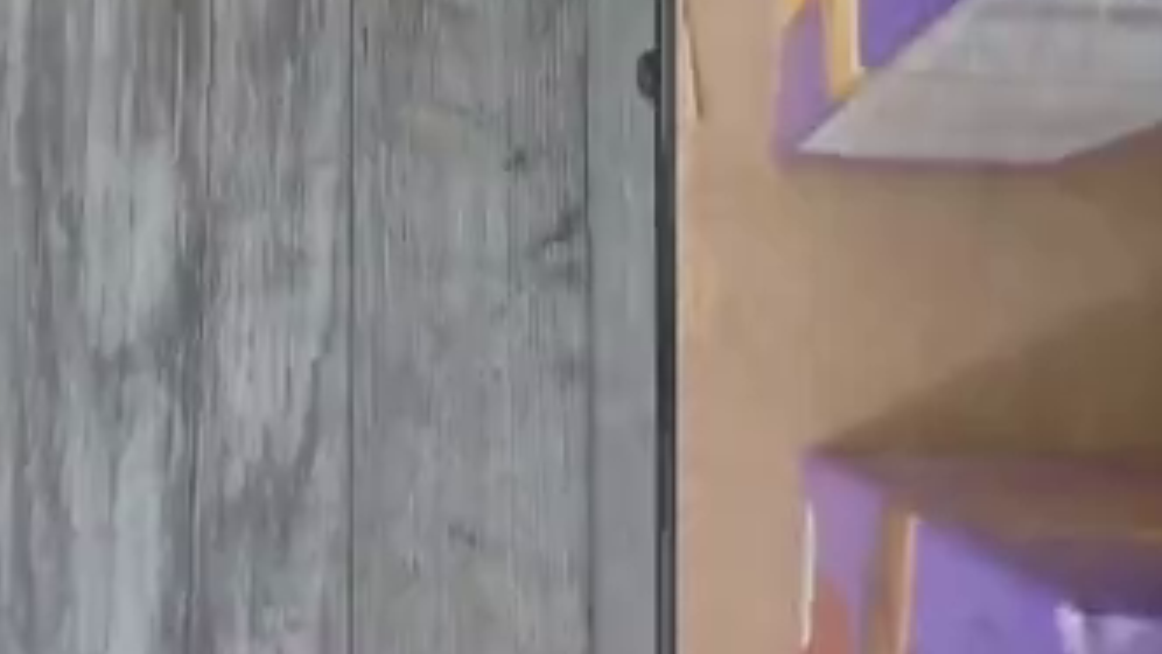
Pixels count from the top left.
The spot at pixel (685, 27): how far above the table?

~0.0 cm.

